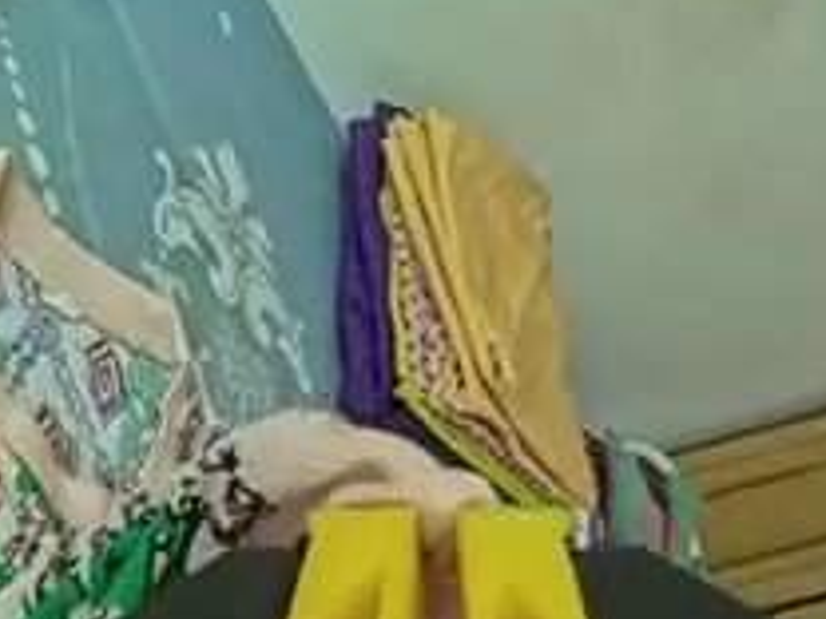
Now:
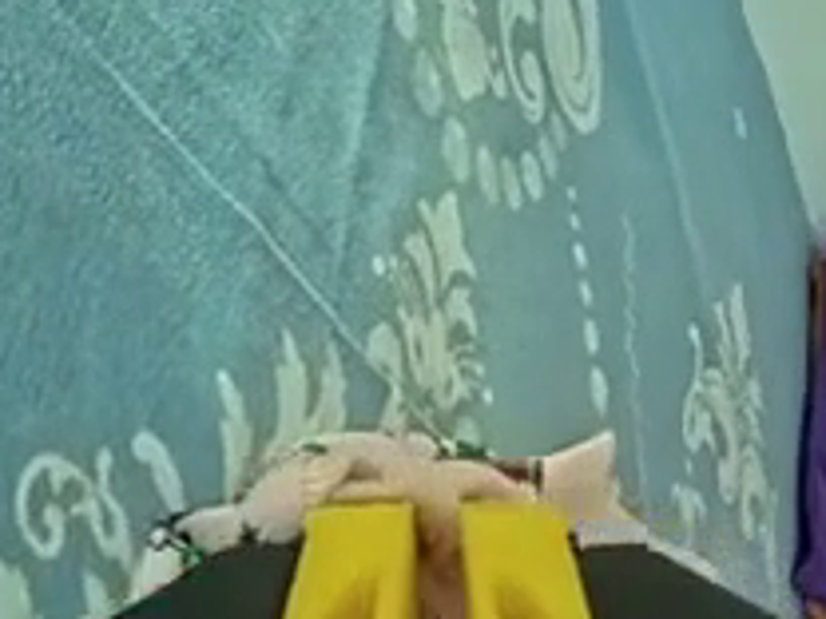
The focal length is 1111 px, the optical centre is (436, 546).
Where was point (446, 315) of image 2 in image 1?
out of view
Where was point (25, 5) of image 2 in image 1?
out of view
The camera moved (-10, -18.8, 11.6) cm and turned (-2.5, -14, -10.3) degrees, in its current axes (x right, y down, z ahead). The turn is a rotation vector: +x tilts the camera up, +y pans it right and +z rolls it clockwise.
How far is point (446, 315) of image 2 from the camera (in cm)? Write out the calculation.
Match in image 1: out of view, so can't triangulate
Estimated depth ≈ 33.4 cm
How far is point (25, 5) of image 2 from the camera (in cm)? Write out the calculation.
Match in image 1: out of view, so can't triangulate
Estimated depth ≈ 18.3 cm
